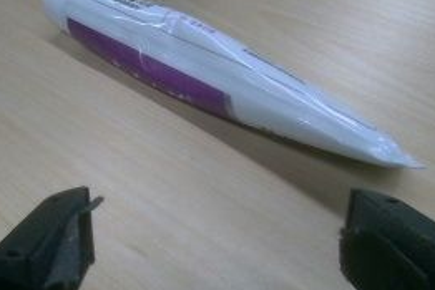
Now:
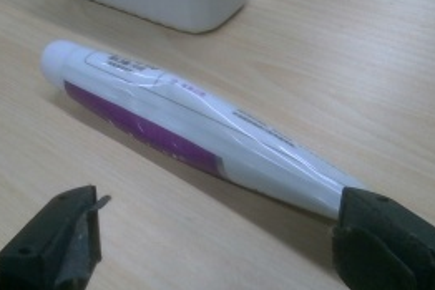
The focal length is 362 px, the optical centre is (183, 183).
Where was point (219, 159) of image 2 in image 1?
[228, 97]
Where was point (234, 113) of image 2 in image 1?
[244, 50]
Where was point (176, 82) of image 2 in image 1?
[184, 19]
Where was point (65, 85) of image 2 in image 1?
[68, 22]
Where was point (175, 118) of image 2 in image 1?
[182, 55]
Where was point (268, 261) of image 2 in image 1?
[272, 199]
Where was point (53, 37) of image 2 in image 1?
out of view
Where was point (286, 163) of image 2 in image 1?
[296, 98]
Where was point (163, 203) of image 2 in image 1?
[168, 142]
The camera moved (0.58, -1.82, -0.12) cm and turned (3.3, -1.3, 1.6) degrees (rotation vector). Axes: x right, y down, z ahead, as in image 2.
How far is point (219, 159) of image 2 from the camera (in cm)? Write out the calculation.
Match in image 1: (228, 97)
Lens distortion: small
With the camera's turn undone = (228, 97) rotated by (-3.3, 1.3, -1.6) degrees = (234, 117)
Disparity in y = 117 - 159 = -42 px
Pixels from centre = 117 - 183 = -66 px
Depth = (focal length * move down - pixels from centre * move ahead) / disparity = (362 * (-1.82) - (-66) * (-0.12)) / (-42) = (-658.84 - 7.92) / (-42) = -666.76 / (-42) = 15.9 cm
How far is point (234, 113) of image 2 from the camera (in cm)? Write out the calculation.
Match in image 1: (244, 50)
Lens distortion: small
With the camera's turn undone = (244, 50) rotated by (-3.3, 1.3, -1.6) degrees = (248, 71)
Disparity in y = 71 - 113 = -42 px
Pixels from centre = 71 - 183 = -112 px
Depth = (focal length * move down - pixels from centre * move ahead) / disparity = (362 * (-1.82) - (-112) * (-0.12)) / (-42) = (-658.84 - 13.44) / (-42) = -672.28 / (-42) = 16.0 cm
